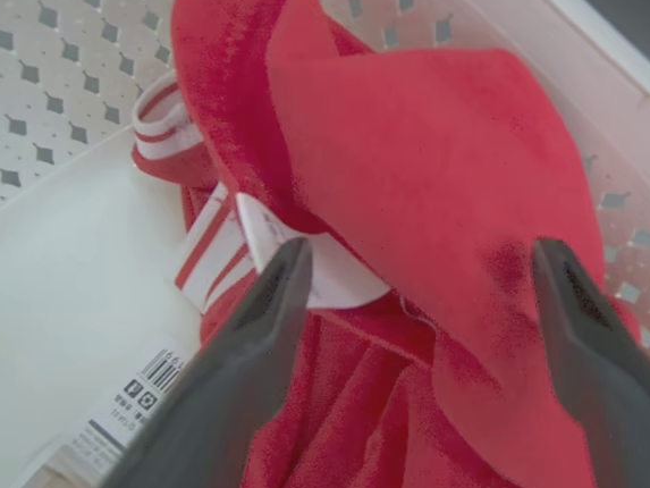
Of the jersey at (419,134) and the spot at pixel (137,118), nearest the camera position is the jersey at (419,134).
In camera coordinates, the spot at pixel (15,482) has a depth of 0.194m.
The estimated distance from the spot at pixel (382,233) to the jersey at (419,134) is 0.020m.
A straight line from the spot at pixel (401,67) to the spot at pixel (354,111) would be 0.013m long.
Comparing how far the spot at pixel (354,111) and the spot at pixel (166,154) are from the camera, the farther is the spot at pixel (166,154).
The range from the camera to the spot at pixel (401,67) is 0.106m.
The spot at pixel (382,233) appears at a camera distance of 0.105m.
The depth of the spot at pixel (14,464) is 0.195m.
